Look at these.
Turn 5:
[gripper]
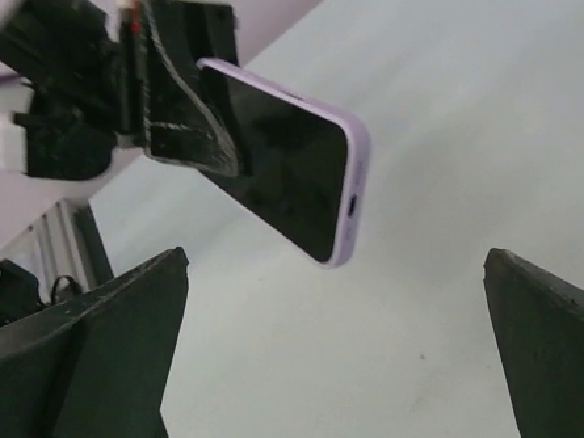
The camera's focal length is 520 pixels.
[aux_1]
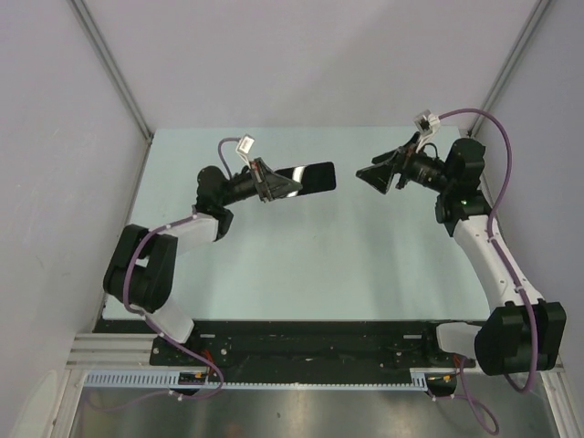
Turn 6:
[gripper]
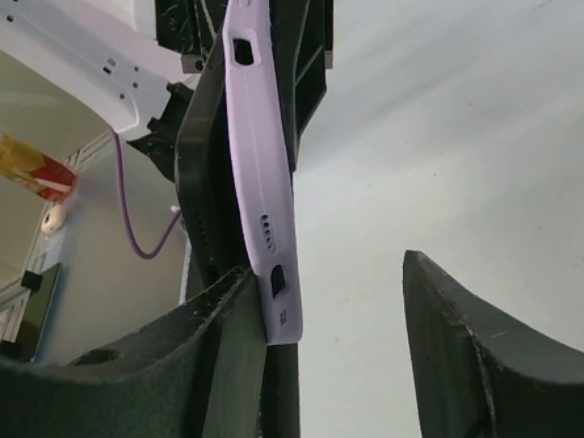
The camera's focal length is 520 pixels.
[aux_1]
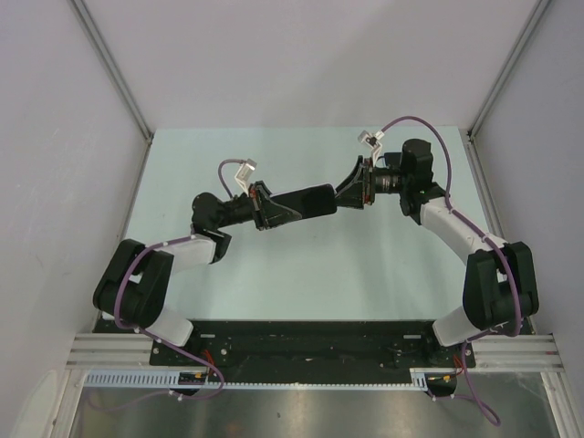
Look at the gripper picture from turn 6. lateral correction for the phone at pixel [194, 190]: Left by 0.038 m.
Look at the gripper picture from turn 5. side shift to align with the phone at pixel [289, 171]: Left by 0.024 m.
